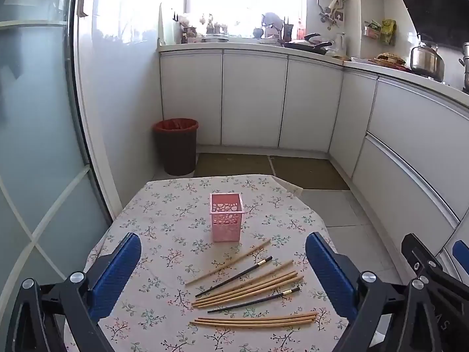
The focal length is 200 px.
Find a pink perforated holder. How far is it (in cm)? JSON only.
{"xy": [227, 212], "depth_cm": 44.0}
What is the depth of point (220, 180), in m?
0.70
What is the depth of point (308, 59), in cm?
104.0
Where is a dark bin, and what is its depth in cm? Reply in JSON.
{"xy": [175, 136], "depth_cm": 107.8}
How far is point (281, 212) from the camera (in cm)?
59.6
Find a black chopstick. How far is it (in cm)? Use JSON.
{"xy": [256, 265], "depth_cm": 42.9}
